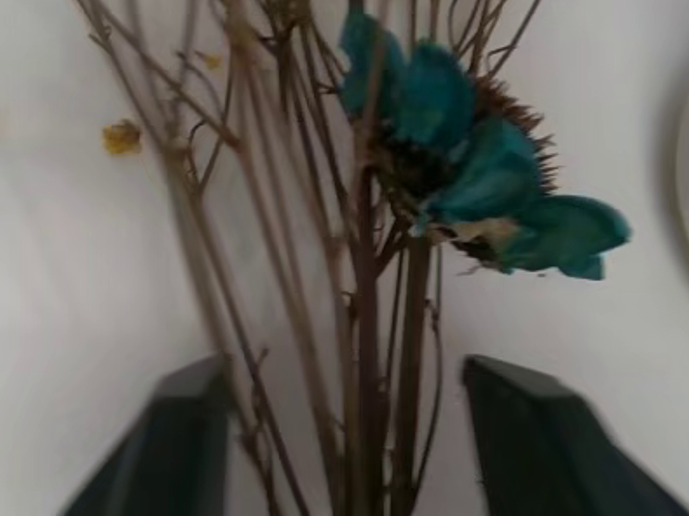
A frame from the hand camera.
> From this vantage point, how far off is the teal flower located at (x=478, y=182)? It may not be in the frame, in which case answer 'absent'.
9.9 centimetres.
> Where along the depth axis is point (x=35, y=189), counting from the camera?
12.5 centimetres.
